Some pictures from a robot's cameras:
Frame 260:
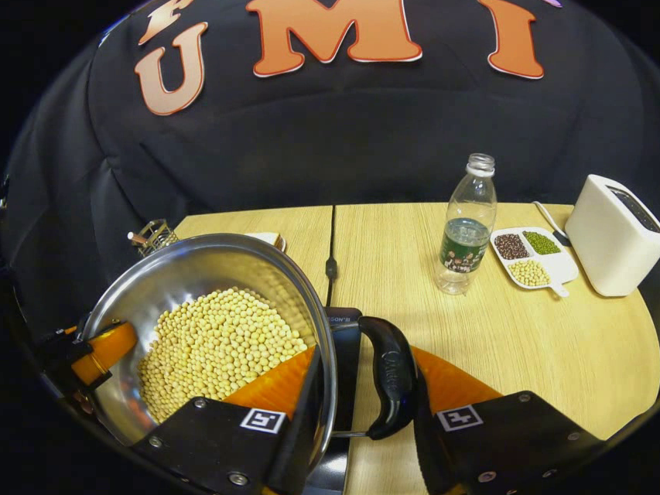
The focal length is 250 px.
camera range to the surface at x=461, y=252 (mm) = 244
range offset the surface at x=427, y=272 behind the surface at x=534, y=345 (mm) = 135
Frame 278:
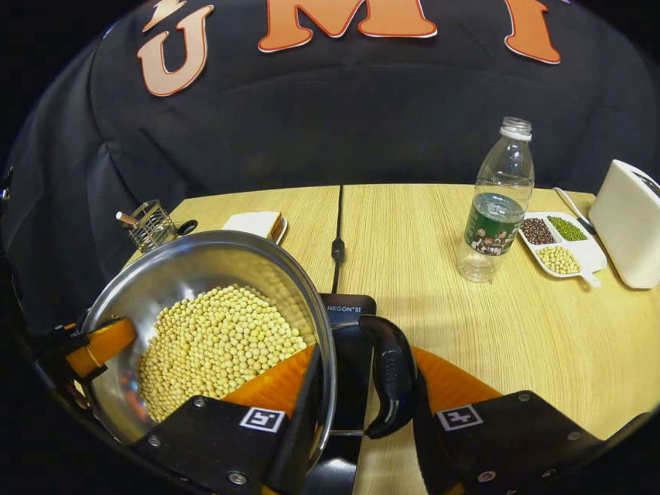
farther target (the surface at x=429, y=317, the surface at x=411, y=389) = surface at x=429, y=317
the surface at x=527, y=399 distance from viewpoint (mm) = 52
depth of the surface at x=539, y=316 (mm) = 218
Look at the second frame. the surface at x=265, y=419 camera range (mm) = 63
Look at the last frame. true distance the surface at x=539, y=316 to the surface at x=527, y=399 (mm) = 248
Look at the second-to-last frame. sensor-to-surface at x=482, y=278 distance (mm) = 302
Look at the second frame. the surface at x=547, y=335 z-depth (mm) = 195
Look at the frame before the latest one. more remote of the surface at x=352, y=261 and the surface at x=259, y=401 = surface at x=352, y=261
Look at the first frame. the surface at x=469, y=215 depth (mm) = 217
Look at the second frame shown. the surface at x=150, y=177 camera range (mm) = 656
